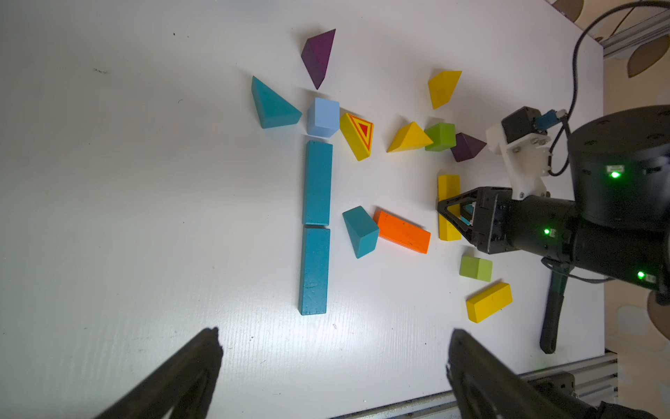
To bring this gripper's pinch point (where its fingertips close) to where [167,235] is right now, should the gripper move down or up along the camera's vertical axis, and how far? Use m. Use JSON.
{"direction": "up", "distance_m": 0.027}

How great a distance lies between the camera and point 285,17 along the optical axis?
0.898 feet

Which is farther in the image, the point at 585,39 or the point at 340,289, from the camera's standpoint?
the point at 585,39

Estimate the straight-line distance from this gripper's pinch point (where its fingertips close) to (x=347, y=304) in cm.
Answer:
20.5

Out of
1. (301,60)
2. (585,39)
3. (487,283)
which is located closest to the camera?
(301,60)

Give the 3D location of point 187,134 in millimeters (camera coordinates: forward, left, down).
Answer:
(230, 145, -68)

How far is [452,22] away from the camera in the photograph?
38.2 cm

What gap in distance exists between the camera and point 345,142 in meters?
0.297

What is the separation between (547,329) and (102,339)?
650 millimetres

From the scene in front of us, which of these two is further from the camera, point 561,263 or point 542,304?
point 542,304

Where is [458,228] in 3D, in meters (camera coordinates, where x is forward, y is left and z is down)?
(0.317, -0.168, 0.025)

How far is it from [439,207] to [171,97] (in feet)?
1.132

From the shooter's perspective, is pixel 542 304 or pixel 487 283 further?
pixel 542 304

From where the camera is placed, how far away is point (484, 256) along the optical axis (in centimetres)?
38.8

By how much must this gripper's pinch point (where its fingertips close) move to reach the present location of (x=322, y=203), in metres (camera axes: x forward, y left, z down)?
(0.172, 0.014, -0.056)

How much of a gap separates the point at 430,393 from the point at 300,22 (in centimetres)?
49.1

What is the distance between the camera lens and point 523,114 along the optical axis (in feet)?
0.840

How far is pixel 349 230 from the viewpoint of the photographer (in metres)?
0.291

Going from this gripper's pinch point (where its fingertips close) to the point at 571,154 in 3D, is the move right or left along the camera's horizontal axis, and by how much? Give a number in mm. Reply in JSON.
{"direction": "right", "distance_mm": 187}

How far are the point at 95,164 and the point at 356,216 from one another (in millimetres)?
255

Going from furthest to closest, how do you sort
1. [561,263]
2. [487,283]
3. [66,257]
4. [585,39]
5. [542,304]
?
[585,39], [542,304], [487,283], [561,263], [66,257]

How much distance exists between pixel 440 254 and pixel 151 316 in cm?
35.7

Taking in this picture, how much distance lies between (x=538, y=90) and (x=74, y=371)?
76.6cm

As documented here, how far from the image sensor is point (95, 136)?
0.670 ft

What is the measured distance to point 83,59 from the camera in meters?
0.203

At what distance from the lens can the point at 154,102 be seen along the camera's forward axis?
221 mm

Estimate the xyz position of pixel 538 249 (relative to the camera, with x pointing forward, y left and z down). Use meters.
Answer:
(0.238, -0.209, 0.038)
